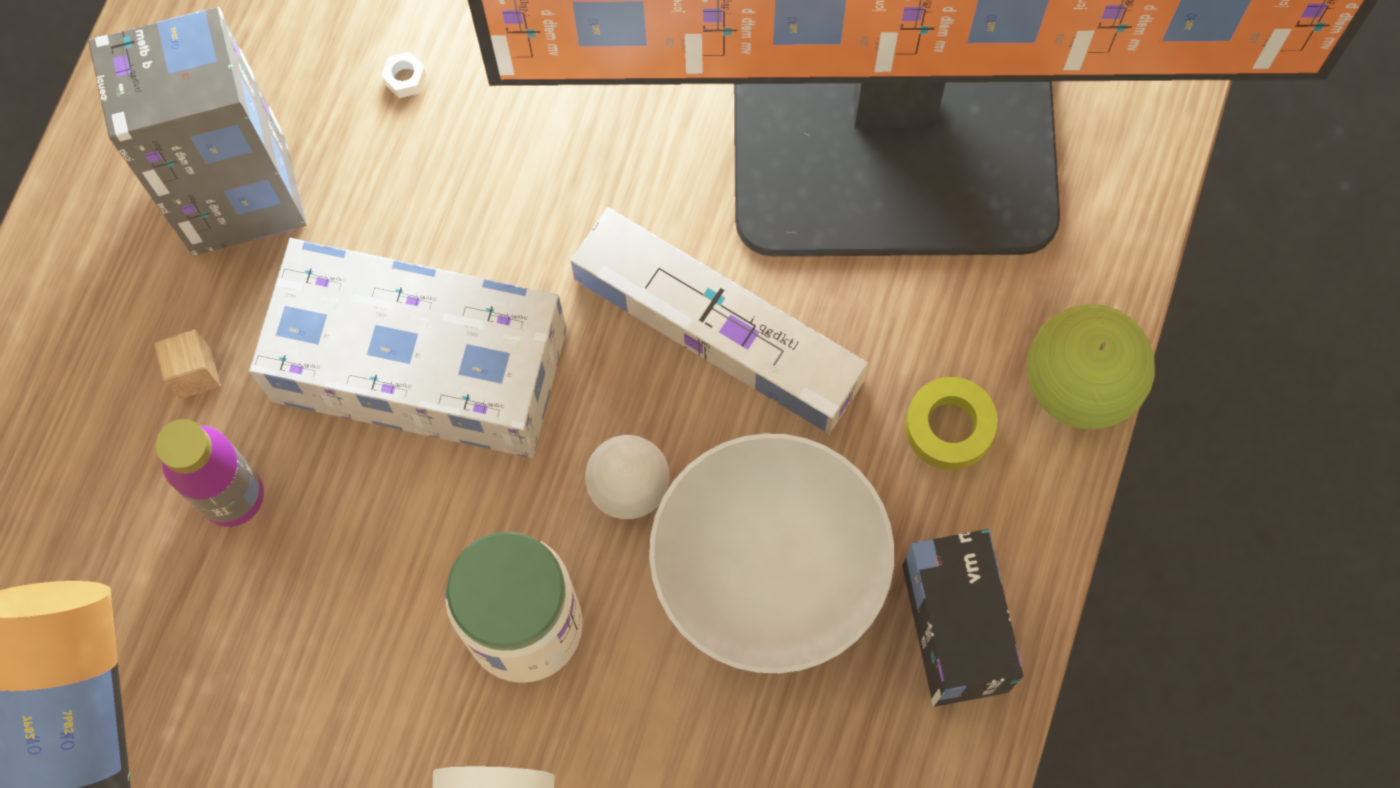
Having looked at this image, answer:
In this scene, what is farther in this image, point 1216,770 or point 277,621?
point 1216,770

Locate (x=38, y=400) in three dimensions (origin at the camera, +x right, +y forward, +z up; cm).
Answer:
(-44.0, 131.2, -0.4)

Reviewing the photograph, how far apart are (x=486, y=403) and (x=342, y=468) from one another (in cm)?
12.5

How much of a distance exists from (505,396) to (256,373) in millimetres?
159

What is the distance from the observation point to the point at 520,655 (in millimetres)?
1157

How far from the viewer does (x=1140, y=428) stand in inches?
85.44

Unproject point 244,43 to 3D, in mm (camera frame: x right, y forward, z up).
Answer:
(-320, 1388, 247)

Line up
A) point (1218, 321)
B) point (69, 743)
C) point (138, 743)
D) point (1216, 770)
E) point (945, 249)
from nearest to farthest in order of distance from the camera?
1. point (69, 743)
2. point (138, 743)
3. point (945, 249)
4. point (1216, 770)
5. point (1218, 321)

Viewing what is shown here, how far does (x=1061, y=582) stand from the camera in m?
1.269

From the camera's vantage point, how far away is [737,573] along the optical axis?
1.269 m

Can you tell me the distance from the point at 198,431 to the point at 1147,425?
1272mm

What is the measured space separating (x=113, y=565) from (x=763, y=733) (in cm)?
43.4

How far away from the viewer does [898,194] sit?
1338 millimetres

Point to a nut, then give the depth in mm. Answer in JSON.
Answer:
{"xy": [399, 65], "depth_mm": 1374}

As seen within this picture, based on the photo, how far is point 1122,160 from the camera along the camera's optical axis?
135.5 cm

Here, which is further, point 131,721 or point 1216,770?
point 1216,770

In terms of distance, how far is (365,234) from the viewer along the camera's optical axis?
1.344 m

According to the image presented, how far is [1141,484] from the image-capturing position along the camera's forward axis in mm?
2151
